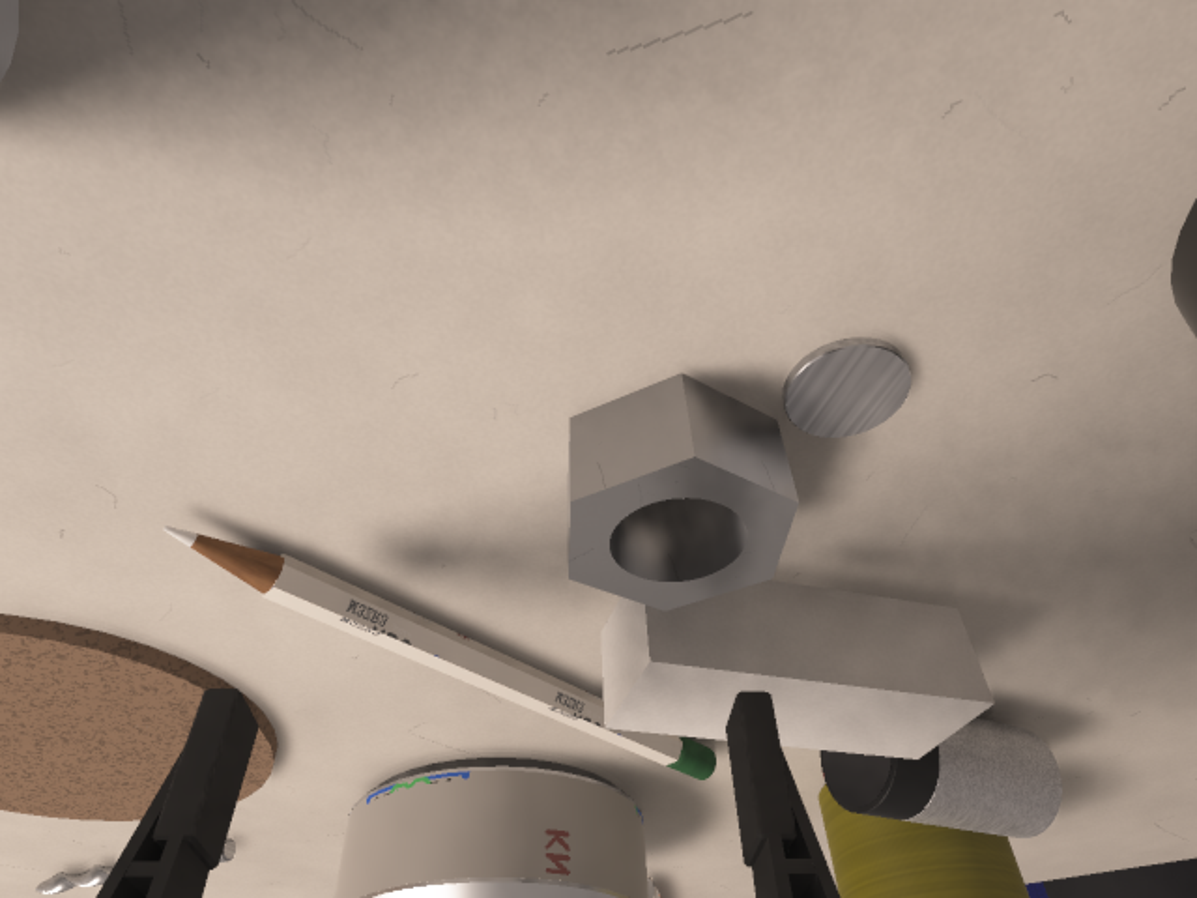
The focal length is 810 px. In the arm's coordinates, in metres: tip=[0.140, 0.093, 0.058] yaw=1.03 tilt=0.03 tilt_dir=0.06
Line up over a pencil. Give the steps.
Pencil: at (438, 648)
Going straight down, the gripper lands at: (503, 550)
Gap right in the image ≈ -0.013 m
Gap up in the image ≈ -0.024 m
Image right, in the arm's axes = (cos(yaw), sin(yaw)) = (cos(1.03), sin(1.03)) = (0.515, 0.857)
Image up, in the arm's axes = (-sin(yaw), cos(yaw)) = (-0.857, 0.515)
Move = gap right · image right + gap up · image up = -0.013 · (0.515, 0.857) + (-0.024) · (-0.857, 0.515) = (0.014, -0.024) m
Target = tip + move = (0.140, 0.093) + (0.014, -0.024) = (0.154, 0.069) m
Distance to move = √(0.014² + (-0.024)²) = 0.028 m
Lined up before moving (within 0.02 m)? 0.028 ≥ 0.02, so no
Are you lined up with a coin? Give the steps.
Coin: at (846, 388)
Going straight down, the gripper lands at: (503, 550)
Gap right in the image ≈ 0.053 m
Gap up in the image ≈ 0.042 m
Image right, in the arm's axes = (cos(yaw), sin(yaw)) = (cos(1.03), sin(1.03)) = (0.515, 0.857)
Image up, in the arm's axes = (-sin(yaw), cos(yaw)) = (-0.857, 0.515)
Move = gap right · image right + gap up · image up = 0.053 · (0.515, 0.857) + 0.042 · (-0.857, 0.515) = (-0.009, 0.067) m
Target = tip + move = (0.140, 0.093) + (-0.009, 0.067) = (0.131, 0.160) m
Distance to move = √((-0.009)² + 0.067²) = 0.068 m
Lined up (within 0.02 m)? 0.068 ≥ 0.02, so no
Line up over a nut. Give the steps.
Nut: at (670, 461)
Going straight down, the gripper lands at: (503, 550)
Gap right in the image ≈ 0.026 m
Gap up in the image ≈ 0.041 m
Image right, in the arm's axes = (cos(yaw), sin(yaw)) = (cos(1.03), sin(1.03)) = (0.515, 0.857)
Image up, in the arm's axes = (-sin(yaw), cos(yaw)) = (-0.857, 0.515)
Move = gap right · image right + gap up · image up = 0.026 · (0.515, 0.857) + 0.041 · (-0.857, 0.515) = (-0.022, 0.043) m
Target = tip + move = (0.140, 0.093) + (-0.022, 0.043) = (0.118, 0.136) m
Distance to move = √((-0.022)² + 0.043²) = 0.048 m
Lined up before moving (within 0.02 m)? 0.048 ≥ 0.02, so no
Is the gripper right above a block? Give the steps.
Block: at (805, 659)
Going straight down, the gripper lands at: (503, 550)
Gap right in the image ≈ 0.056 m
Gap up in the image ≈ -0.011 m
Image right, in the arm's axes = (cos(yaw), sin(yaw)) = (cos(1.03), sin(1.03)) = (0.515, 0.857)
Image up, in the arm's axes = (-sin(yaw), cos(yaw)) = (-0.857, 0.515)
Move = gap right · image right + gap up · image up = 0.056 · (0.515, 0.857) + (-0.011) · (-0.857, 0.515) = (0.038, 0.042) m
Target = tip + move = (0.140, 0.093) + (0.038, 0.042) = (0.178, 0.135) m
Distance to move = √(0.038² + 0.042²) = 0.057 m
Lined up (within 0.02 m)? 0.057 ≥ 0.02, so no
